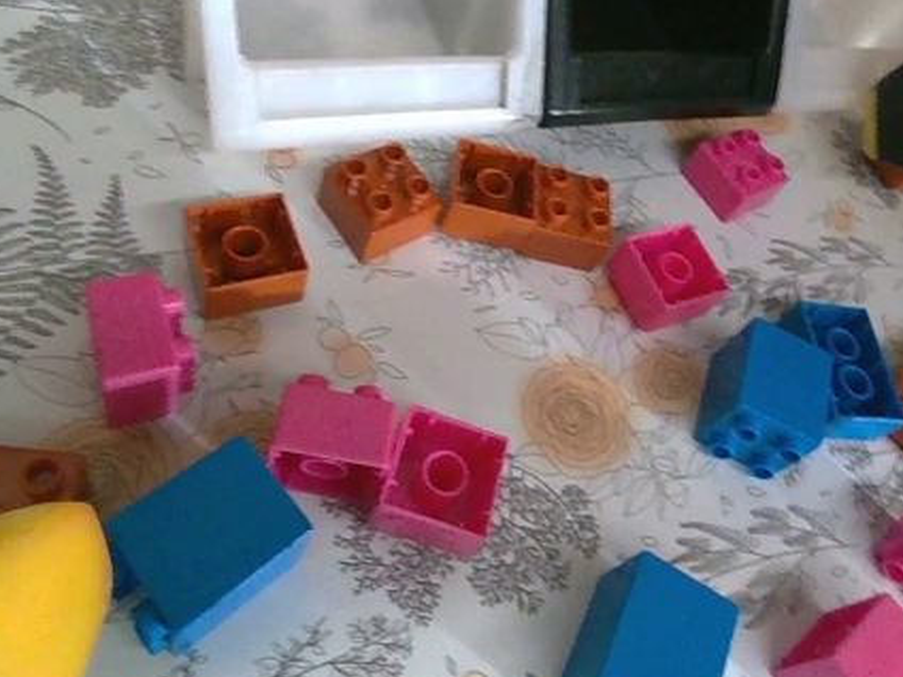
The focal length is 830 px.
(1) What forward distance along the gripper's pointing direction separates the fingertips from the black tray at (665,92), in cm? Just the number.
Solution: 27
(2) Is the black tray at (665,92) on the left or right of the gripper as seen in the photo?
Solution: right
